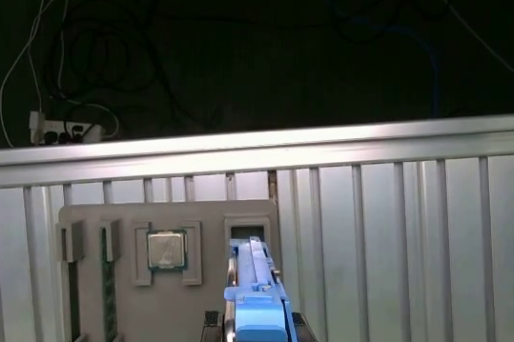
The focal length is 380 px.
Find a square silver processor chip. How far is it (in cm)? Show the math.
Pixel: (165, 244)
Edges: (148, 249), (185, 249)
Apparent size = 185 - 148 = 37 px
Physical size ~ 3.4 cm
Depth = focal length * physical size / apparent size = 380 * 3.4 / 37 = 34.9 cm
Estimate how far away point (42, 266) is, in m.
0.37
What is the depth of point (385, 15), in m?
1.18
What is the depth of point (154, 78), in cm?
119.8
